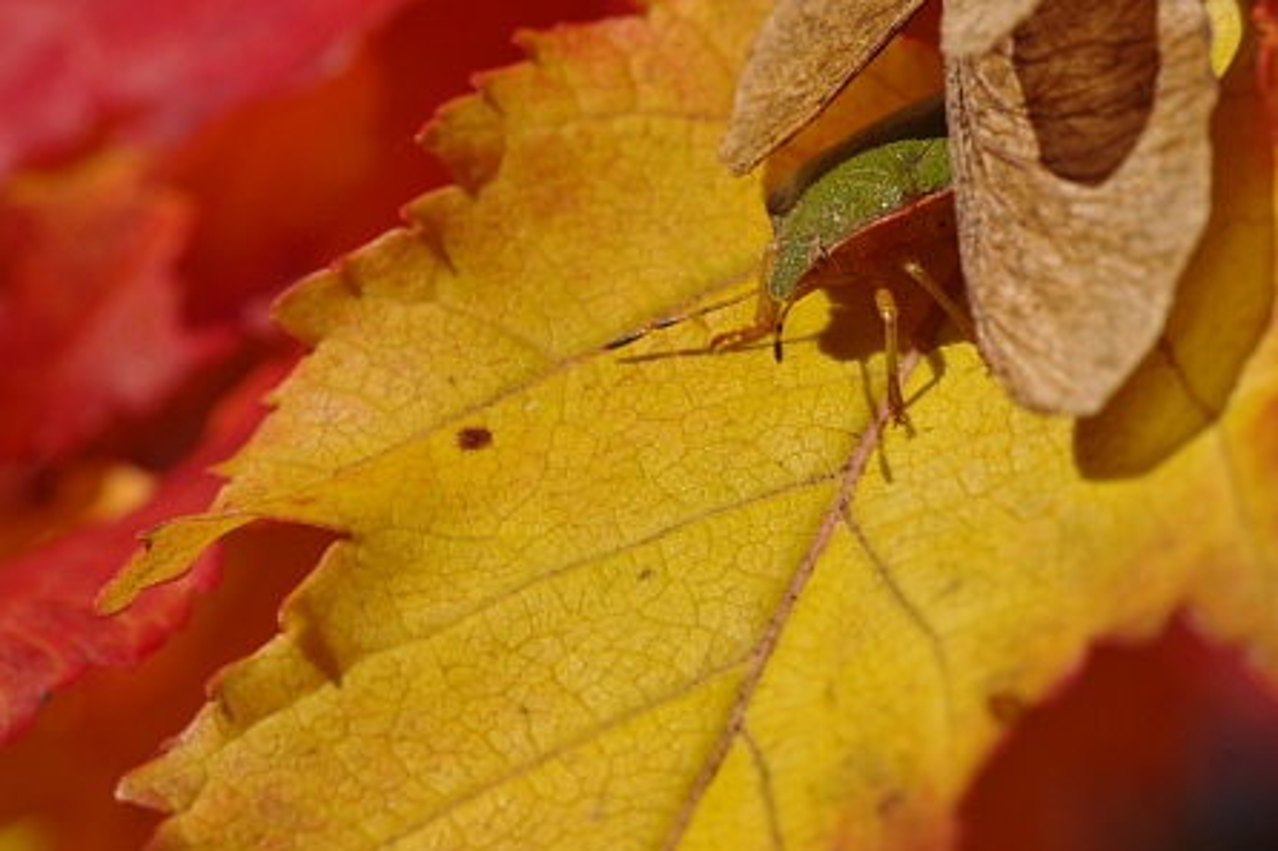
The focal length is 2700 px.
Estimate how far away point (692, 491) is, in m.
0.113
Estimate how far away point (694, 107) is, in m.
0.120
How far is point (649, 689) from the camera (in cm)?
11.3
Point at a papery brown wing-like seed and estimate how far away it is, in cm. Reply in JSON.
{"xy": [1070, 136], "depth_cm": 10.2}
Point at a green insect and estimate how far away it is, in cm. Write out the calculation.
Location: (855, 230)
Opposite edges: (729, 345), (947, 127)
Size in the image = √((947 − 729)² + (345 − 127)²) = 308 px
Physical size ≈ 1.3 cm
Distance from the camera = focal length × physical size / size in the image = 2700 × 1.3 / 308 = 11.4 cm
